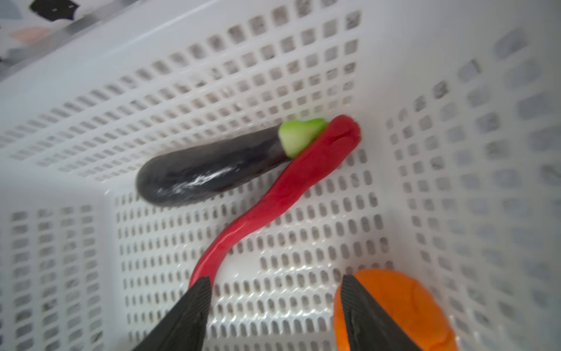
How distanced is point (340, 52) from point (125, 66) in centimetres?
12.4

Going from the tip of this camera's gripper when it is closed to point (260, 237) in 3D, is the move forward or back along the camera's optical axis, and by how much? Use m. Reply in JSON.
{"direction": "forward", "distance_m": 0.080}

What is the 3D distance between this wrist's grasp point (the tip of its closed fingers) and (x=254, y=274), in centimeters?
8.8

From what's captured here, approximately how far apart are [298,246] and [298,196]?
0.146 feet

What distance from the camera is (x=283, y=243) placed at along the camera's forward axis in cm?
16.9

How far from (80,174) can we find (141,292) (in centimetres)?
12.6

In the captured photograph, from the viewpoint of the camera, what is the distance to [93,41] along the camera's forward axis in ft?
0.321

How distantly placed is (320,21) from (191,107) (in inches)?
3.84

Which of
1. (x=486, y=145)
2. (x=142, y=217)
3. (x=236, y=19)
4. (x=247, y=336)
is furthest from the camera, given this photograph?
(x=142, y=217)

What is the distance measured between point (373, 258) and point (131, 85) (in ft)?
0.656

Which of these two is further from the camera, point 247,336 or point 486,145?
point 247,336

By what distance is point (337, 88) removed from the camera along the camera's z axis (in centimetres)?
14.3

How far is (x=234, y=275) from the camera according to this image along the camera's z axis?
0.178 m

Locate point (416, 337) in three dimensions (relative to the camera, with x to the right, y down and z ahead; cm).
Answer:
(7.4, 8.2, 10.4)

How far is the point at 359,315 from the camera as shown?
75 millimetres

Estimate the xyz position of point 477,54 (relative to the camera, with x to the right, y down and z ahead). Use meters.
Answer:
(0.070, -0.038, 0.068)

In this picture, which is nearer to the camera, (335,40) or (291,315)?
(335,40)

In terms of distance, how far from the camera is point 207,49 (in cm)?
11.0

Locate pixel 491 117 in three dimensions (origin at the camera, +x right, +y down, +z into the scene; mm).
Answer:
(75, -18, 69)

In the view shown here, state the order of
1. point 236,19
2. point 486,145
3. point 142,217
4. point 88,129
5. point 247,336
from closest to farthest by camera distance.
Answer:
point 486,145, point 236,19, point 88,129, point 247,336, point 142,217

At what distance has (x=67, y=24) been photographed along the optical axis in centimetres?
28.4

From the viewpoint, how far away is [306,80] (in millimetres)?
135

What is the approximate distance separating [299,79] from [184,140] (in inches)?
4.25

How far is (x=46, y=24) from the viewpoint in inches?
11.17

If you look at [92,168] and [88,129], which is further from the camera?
[92,168]

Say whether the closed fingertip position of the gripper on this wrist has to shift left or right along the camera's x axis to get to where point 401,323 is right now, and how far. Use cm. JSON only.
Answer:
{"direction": "right", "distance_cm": 6.9}

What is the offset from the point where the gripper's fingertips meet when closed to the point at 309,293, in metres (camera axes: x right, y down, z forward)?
(0.028, 0.042, 0.066)
